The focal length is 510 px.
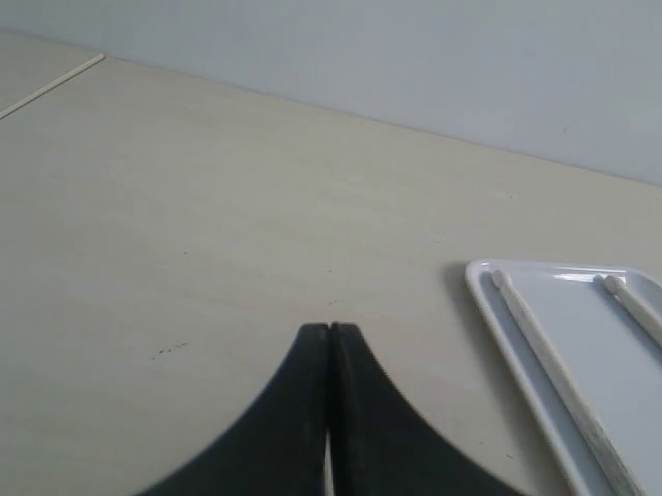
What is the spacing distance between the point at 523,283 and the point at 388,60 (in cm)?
32.6

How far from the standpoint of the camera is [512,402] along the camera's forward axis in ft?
1.11

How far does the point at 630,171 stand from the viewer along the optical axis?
66.6 centimetres

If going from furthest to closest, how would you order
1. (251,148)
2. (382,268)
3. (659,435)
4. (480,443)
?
1. (251,148)
2. (382,268)
3. (659,435)
4. (480,443)

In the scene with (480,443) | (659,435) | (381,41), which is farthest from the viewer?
(381,41)

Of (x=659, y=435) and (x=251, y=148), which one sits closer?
(x=659, y=435)

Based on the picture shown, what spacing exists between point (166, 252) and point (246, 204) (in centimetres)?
9.7

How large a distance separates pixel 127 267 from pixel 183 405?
126mm

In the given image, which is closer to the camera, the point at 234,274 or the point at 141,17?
the point at 234,274

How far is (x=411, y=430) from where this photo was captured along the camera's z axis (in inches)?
2.95

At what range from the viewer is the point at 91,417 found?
0.910ft

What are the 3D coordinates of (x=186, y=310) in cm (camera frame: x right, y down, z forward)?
(-9.8, 5.9, 35.0)

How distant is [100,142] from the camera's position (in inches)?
19.94

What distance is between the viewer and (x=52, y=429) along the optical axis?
0.880ft

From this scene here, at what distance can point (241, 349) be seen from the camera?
1.087 ft

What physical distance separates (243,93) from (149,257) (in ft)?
1.13

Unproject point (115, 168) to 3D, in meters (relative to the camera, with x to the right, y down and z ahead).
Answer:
(-0.197, -0.052, 0.472)

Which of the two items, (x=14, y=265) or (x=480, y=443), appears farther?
(x=14, y=265)

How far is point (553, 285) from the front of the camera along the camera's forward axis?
0.45m

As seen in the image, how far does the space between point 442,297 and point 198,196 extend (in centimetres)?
23.2

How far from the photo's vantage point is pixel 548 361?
1.231 feet

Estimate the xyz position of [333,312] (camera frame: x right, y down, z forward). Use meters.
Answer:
(0.003, 0.064, 0.374)
